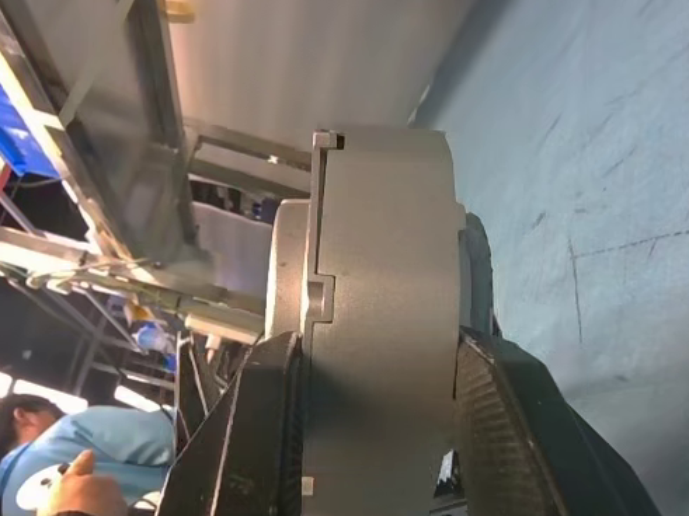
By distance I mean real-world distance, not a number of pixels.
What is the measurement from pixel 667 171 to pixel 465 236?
169 mm

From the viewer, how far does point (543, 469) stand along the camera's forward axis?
0.06 meters

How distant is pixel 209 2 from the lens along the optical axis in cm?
81.2

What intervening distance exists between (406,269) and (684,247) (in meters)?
0.16

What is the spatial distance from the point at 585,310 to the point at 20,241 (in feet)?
2.84

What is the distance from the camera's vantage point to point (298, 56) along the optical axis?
893mm

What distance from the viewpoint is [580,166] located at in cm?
30.7

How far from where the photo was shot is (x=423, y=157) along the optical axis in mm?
107

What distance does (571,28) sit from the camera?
386 millimetres

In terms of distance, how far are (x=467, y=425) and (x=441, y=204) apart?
0.127 ft

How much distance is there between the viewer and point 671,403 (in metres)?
0.19

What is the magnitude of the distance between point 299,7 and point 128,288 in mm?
533

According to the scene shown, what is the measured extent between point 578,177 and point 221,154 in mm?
848

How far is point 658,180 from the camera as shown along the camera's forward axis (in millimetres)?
236

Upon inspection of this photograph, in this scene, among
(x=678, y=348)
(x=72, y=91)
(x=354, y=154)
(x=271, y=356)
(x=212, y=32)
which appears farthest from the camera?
(x=212, y=32)

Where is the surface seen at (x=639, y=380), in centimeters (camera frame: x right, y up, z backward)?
(10.9, -4.6, -20.8)

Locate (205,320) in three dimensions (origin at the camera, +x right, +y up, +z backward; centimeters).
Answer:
(-25.2, -11.4, -99.0)

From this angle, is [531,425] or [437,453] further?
[437,453]

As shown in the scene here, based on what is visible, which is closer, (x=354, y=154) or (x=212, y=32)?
(x=354, y=154)

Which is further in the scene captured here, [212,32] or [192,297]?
[192,297]

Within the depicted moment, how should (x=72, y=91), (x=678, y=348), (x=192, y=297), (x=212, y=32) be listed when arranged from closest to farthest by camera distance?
(x=678, y=348) < (x=72, y=91) < (x=212, y=32) < (x=192, y=297)

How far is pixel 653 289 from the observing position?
217 millimetres

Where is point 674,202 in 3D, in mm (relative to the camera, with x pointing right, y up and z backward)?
(127, 21, -222)
